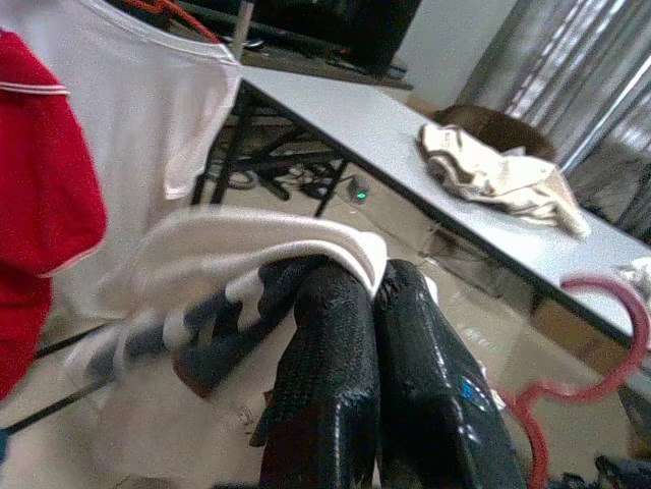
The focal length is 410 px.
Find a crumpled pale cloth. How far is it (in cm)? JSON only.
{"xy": [497, 173], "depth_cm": 80.7}
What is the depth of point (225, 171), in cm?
90.6
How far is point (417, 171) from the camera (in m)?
0.795
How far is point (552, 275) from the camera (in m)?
0.663
